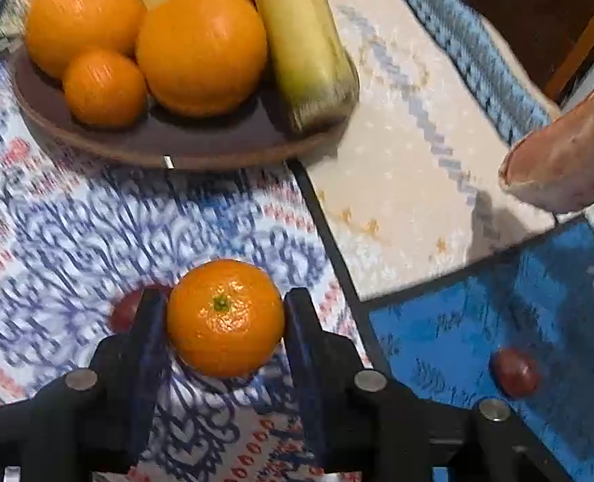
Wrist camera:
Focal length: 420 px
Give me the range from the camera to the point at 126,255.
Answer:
around 16.1 cm
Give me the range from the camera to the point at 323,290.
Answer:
around 17.4 cm
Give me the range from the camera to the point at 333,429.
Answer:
around 7.8 cm
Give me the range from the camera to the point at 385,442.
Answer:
around 7.1 cm
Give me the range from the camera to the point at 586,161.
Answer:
around 13.0 cm
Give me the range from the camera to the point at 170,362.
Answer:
around 14.5 cm
